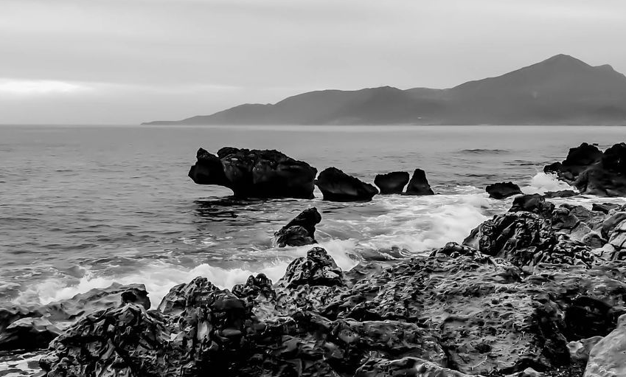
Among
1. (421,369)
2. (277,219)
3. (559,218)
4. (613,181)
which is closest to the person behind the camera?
(421,369)

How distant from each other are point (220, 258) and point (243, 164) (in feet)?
58.5

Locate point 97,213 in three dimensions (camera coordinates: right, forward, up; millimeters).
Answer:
(-11261, 31786, -1301)

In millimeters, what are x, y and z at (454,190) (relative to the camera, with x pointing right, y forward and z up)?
(9440, 43022, -200)

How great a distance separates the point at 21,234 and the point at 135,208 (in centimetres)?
964

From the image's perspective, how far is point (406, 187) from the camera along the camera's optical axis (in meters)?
42.4

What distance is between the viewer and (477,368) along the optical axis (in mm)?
8350

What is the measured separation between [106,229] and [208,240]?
5554mm

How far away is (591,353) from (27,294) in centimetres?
1407

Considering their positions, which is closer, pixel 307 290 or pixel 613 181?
pixel 307 290

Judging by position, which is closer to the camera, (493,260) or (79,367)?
(79,367)

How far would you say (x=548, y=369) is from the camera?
823cm

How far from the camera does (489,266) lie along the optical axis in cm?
1080

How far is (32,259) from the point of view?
66.9 ft

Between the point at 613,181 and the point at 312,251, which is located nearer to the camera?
the point at 312,251

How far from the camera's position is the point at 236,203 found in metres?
36.6

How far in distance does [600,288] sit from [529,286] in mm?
1216

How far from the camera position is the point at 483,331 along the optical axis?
29.5 ft

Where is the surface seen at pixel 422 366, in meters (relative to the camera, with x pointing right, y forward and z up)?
(1.31, 7.54, -2.14)

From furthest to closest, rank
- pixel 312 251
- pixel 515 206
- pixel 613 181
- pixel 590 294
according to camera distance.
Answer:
pixel 613 181 → pixel 515 206 → pixel 312 251 → pixel 590 294

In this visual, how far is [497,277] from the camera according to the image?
1026 centimetres

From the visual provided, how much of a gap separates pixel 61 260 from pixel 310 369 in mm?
15201

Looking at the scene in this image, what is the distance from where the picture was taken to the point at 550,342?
28.6ft
